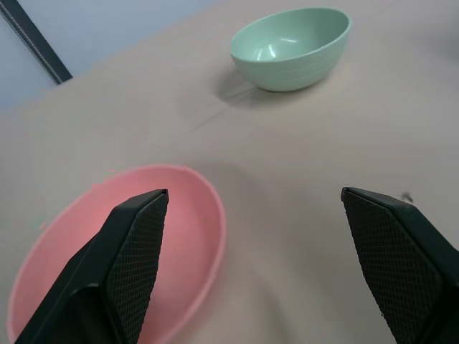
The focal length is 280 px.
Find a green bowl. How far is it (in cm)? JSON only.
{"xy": [287, 50], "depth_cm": 36.1}
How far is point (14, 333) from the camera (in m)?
0.158
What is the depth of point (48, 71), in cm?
69.8
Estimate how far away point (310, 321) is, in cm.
16.0
